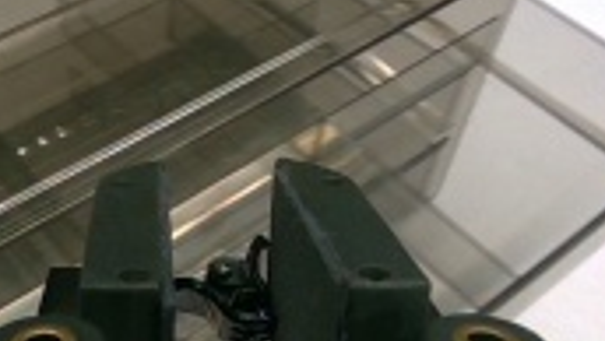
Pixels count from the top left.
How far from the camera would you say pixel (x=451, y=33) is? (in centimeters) 24.4 cm or so.
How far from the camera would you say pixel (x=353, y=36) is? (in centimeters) 21.0 cm or so.
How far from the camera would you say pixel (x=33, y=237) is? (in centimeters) 15.7 cm or so.
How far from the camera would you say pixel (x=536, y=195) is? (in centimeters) 32.5 cm or so.
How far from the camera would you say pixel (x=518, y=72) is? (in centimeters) 24.7 cm or so.
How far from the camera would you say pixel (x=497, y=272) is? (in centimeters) 29.4 cm or so.
